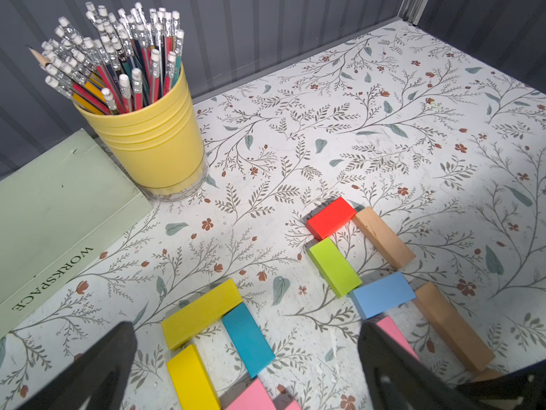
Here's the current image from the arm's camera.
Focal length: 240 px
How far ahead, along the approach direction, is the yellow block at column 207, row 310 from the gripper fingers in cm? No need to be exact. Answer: 12cm.
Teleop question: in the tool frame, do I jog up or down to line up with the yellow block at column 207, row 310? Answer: It's down.
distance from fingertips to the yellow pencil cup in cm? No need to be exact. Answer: That's about 21cm.
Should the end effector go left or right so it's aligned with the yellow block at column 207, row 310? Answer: The answer is left.
